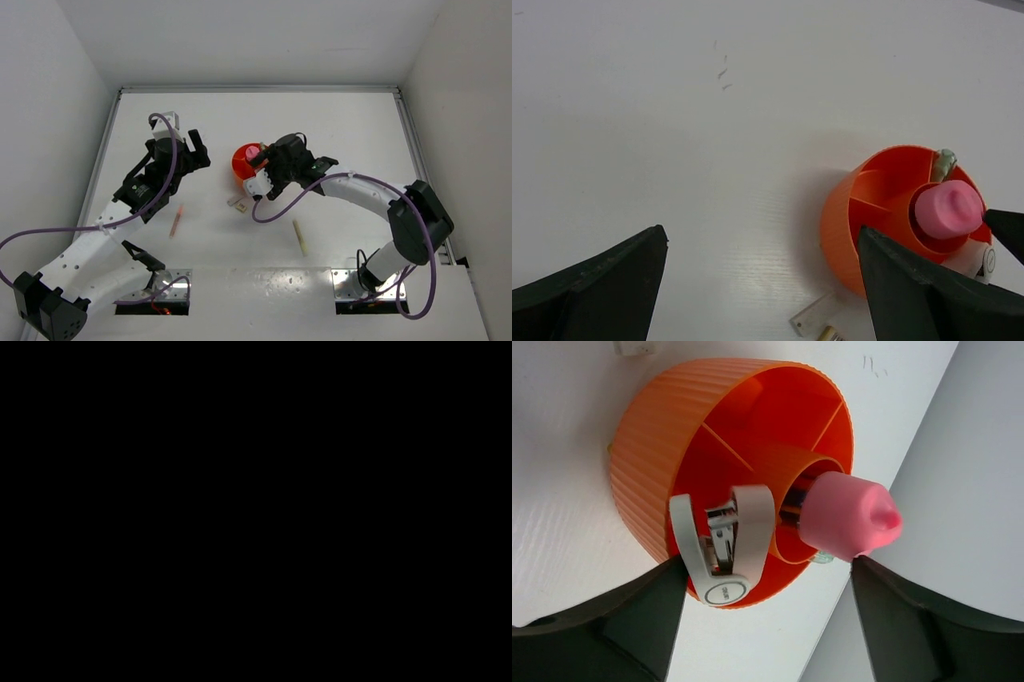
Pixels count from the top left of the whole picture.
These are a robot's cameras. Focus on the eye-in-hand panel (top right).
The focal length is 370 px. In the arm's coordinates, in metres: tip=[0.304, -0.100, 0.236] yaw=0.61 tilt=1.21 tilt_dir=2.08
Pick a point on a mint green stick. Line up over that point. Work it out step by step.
Mint green stick: at (944, 163)
Spot straight below the gripper: (709, 280)
Offset right in the picture ≈ 0.206 m
Offset up in the picture ≈ 0.103 m
Picture right, in the arm's axes = (cos(yaw), sin(yaw)) = (cos(0.61), sin(0.61)) = (0.820, 0.573)
Picture up, in the arm's axes = (-sin(yaw), cos(yaw)) = (-0.573, 0.820)
Move = offset right × picture right + offset up × picture up = 0.206 × (0.820, 0.573) + 0.103 × (-0.573, 0.820) = (0.110, 0.202) m
Target = tip + move = (0.304, -0.100) + (0.110, 0.202) = (0.414, 0.102) m
Length of the move = √(0.110² + 0.202²) = 0.230 m
Lined up before moving (within 0.02 m)? 0.230 ≥ 0.02, so no
